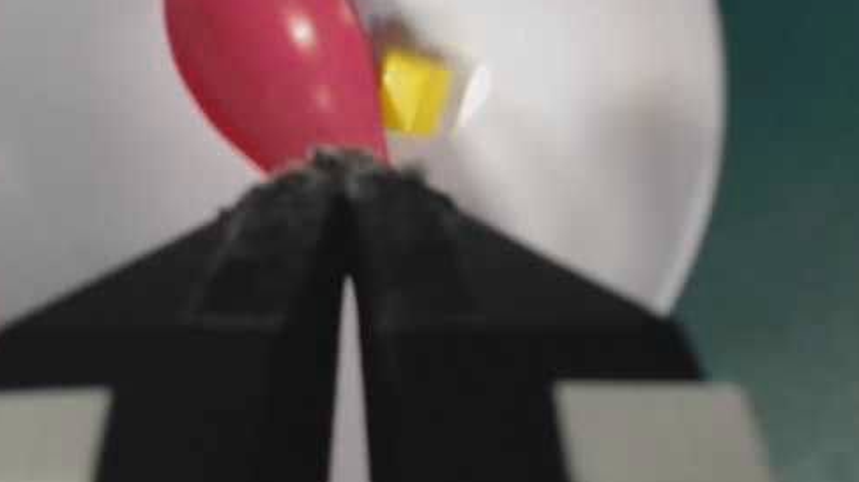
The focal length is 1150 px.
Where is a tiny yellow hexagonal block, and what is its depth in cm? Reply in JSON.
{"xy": [414, 82], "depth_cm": 23.8}
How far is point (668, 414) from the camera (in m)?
0.08
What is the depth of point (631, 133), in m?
0.21
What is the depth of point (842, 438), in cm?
26.3
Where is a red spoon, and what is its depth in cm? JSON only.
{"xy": [273, 55], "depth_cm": 24.5}
